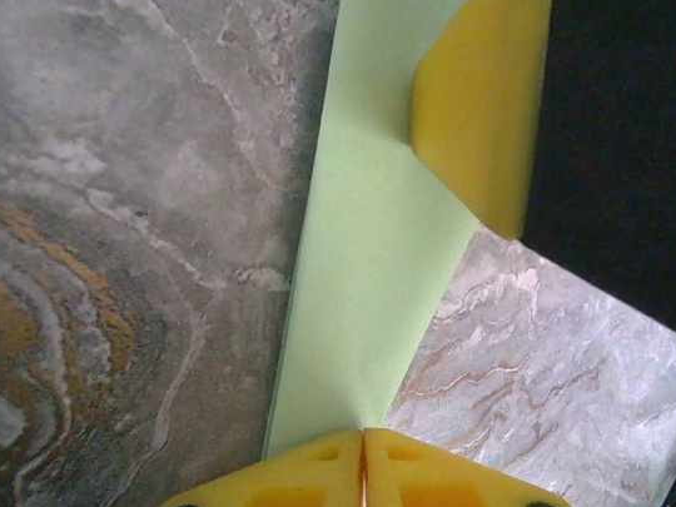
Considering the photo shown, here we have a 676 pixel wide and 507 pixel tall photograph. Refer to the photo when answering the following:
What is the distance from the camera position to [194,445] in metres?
0.075

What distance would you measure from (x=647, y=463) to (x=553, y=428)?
0.177 metres

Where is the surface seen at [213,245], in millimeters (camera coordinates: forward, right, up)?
(72, -18, 1)

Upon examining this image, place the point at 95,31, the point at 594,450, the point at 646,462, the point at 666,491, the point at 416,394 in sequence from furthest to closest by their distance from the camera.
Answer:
the point at 666,491 > the point at 646,462 > the point at 594,450 > the point at 416,394 > the point at 95,31

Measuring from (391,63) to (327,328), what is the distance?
4.6cm

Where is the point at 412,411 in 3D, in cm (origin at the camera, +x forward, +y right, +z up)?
(11.2, 1.7, -3.7)

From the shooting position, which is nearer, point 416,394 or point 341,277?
point 341,277

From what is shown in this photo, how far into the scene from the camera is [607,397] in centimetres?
21.4

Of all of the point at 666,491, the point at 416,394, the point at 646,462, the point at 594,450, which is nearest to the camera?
the point at 416,394

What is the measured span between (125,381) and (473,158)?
0.054 meters

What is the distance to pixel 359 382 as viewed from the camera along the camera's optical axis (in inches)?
3.49

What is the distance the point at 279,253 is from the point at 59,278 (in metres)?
0.032

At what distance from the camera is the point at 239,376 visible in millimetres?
79

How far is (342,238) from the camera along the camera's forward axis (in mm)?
84

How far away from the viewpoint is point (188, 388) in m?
0.073

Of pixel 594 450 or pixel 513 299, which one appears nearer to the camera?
pixel 513 299

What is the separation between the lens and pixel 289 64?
76 mm

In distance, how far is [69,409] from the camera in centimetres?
6.2

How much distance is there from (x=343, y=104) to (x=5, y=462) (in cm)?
6.7

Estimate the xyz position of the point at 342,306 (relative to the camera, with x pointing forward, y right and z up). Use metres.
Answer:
(0.085, 0.001, -0.009)

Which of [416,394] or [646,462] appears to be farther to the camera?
[646,462]

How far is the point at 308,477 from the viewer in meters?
0.070

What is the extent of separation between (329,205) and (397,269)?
17 millimetres
